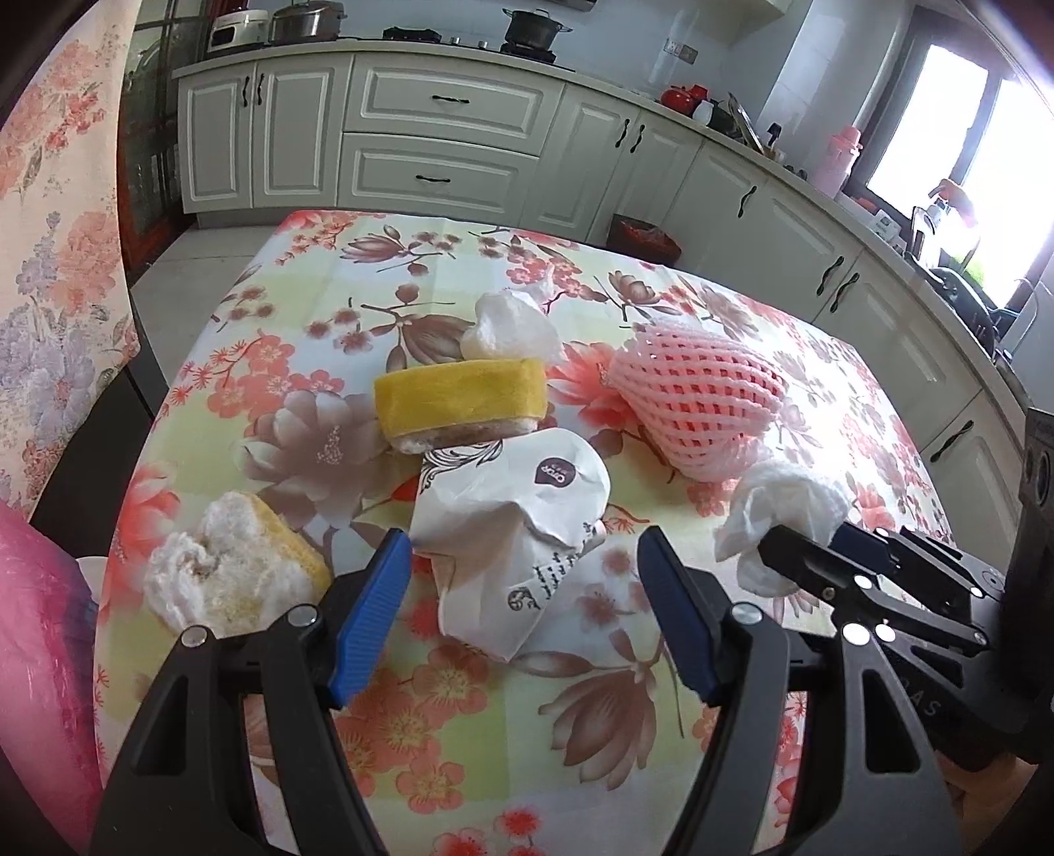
The estimated width of the yellow sponge at (477, 400) is 1 in.
As for the pink bag at (704, 396) and the yellow sponge at (477, 400), the farther away is the pink bag.
